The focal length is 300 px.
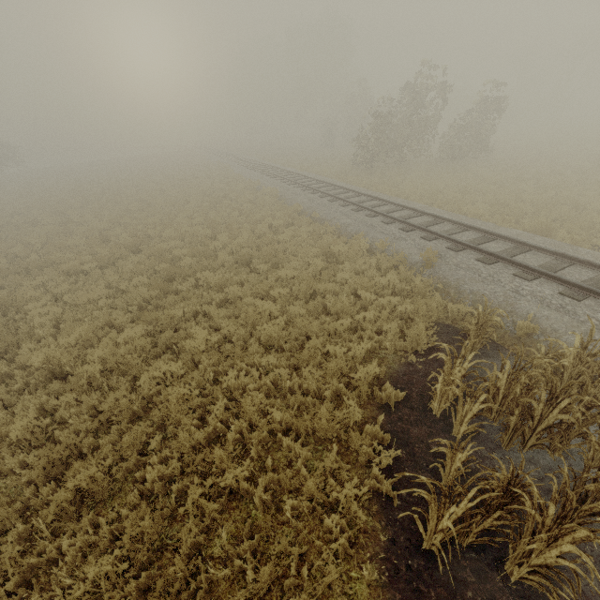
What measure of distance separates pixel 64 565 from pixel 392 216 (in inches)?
549

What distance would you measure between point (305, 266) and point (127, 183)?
2705 centimetres

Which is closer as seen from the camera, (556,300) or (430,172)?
(556,300)

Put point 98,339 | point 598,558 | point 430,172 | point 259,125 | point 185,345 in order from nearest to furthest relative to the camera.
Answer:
point 598,558 → point 185,345 → point 98,339 → point 430,172 → point 259,125

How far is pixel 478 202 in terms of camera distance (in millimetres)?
15914

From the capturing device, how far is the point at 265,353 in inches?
287

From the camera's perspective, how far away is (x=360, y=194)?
57.9 ft

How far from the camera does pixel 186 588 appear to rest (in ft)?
12.8

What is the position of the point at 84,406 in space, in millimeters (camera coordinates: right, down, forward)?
(-4466, 2208, 6227)

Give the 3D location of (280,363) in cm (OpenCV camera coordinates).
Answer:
(-45, 149, 706)

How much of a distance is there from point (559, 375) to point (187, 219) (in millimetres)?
16953

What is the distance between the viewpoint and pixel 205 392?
6.53 meters

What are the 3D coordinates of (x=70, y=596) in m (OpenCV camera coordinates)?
(-2.80, 3.62, 3.66)

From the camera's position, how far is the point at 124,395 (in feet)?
22.3

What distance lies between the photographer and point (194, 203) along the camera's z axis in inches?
793

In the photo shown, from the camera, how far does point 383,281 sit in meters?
9.41

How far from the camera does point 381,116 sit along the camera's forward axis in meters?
22.8

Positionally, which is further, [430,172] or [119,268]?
[430,172]

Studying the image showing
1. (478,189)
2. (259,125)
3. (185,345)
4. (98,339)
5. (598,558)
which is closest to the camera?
(598,558)

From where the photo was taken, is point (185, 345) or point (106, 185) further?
point (106, 185)
